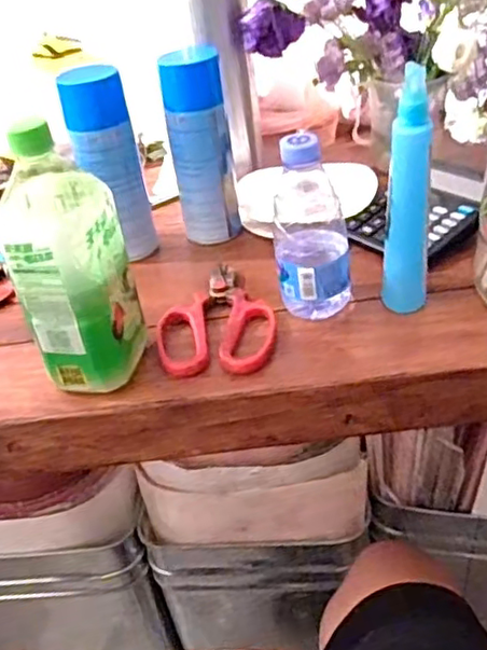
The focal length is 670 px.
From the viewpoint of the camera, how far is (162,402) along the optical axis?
0.549 meters

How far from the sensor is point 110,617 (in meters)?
1.124

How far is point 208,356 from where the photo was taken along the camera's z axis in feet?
1.913

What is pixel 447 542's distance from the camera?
0.871m

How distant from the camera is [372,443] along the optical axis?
826 millimetres

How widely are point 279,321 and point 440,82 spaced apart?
384 millimetres

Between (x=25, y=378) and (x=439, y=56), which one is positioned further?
(x=439, y=56)

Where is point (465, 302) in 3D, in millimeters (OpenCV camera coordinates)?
(207, -21, 618)

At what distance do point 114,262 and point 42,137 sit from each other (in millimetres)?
106

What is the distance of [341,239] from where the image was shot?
599 mm

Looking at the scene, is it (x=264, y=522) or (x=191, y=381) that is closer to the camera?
(x=191, y=381)

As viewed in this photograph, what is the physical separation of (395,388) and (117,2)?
86.9cm

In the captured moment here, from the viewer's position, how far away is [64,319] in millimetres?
514

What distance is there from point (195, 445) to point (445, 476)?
0.380m

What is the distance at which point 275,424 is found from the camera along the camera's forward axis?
570 mm

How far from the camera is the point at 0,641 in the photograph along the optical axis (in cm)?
103.3

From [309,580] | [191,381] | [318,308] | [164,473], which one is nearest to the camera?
[191,381]

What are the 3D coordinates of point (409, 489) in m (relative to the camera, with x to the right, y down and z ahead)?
(0.211, 0.209, 0.833)

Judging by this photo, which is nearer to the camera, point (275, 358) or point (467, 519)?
point (275, 358)

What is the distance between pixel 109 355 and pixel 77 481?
1.137ft

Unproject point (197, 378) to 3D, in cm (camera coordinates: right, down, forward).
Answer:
(-3.9, 4.6, 56.7)

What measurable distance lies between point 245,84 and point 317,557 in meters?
0.605

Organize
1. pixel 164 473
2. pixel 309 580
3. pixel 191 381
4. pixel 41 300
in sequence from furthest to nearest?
pixel 309 580 > pixel 164 473 > pixel 191 381 > pixel 41 300
